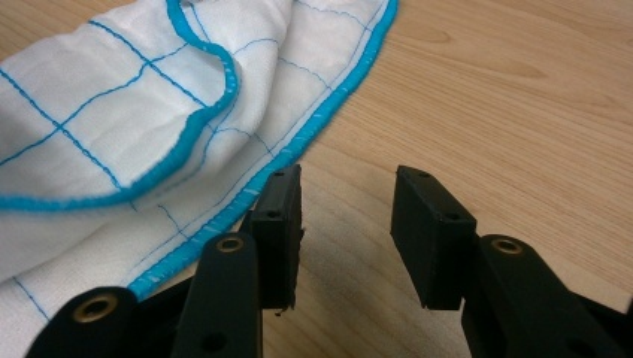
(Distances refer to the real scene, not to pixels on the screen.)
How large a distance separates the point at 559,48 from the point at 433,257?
0.174 meters

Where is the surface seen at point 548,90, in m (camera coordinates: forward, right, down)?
(0.159, 0.115, -0.044)

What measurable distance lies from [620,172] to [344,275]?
0.409 ft

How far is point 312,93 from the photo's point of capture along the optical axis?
0.504 ft

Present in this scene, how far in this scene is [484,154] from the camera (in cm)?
13.8

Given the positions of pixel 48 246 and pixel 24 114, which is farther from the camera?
pixel 24 114

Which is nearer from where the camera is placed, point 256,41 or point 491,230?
point 491,230

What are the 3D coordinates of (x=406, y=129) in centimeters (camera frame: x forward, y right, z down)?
(14.4, 4.0, -2.2)

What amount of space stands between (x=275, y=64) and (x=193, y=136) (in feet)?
0.182

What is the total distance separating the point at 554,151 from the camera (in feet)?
0.458

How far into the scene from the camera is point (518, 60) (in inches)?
6.69

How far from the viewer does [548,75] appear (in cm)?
16.4

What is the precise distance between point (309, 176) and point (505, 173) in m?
0.081

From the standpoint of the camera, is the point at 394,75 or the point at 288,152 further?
the point at 394,75

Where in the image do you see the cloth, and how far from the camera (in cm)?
(112, 112), 13.6 cm

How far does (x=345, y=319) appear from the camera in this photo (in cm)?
10.3

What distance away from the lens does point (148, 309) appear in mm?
63

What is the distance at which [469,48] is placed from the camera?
0.174 meters
